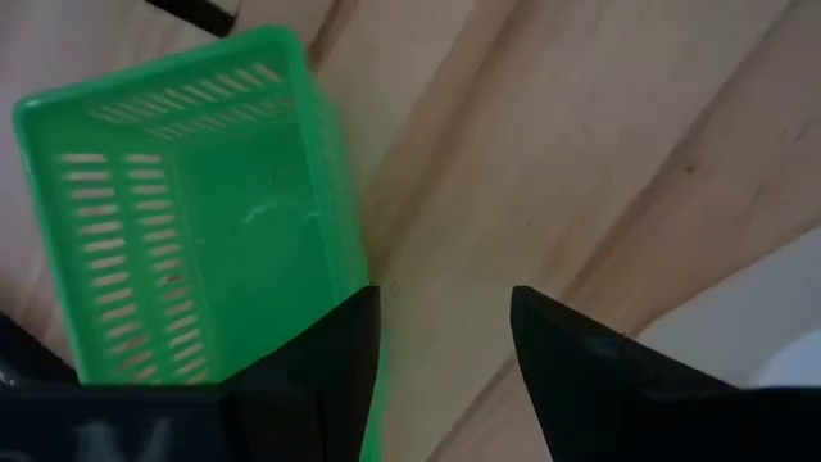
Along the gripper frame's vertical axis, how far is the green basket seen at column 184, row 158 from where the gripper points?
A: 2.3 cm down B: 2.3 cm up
B

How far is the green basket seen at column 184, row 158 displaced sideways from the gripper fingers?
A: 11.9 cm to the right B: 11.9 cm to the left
B

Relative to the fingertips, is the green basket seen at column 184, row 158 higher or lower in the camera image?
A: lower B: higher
B

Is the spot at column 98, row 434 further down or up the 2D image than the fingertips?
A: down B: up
A

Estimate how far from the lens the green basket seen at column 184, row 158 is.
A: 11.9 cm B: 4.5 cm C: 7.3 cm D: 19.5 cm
D

